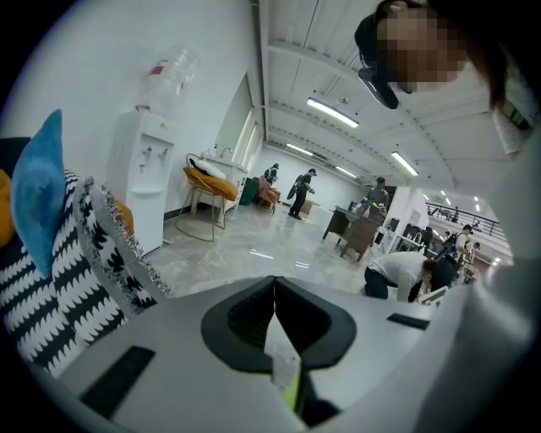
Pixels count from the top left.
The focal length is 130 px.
quick check: pixel (256, 265) or pixel (385, 174) closer to cam?
pixel (256, 265)
Say the depth of pixel (259, 165). (Unit: m) Just the number.
4.94
closer to camera: pixel (340, 176) or pixel (193, 220)?
pixel (193, 220)
Tell me if pixel (350, 189) is beyond 2m from the camera.
Yes
Is pixel (297, 159) less than 9m out from the lens?
Yes
Find the real distance, not the image one, between pixel (385, 174) and pixel (350, 189). (Unit: m) Just the number.
1.60
Measure how far pixel (340, 176) and pixel (256, 265) are from each other. (Unit: m) Just the number.
5.22
how far apart pixel (297, 159) and pixel (193, 220)
(Unit: m) Just the number.
4.56
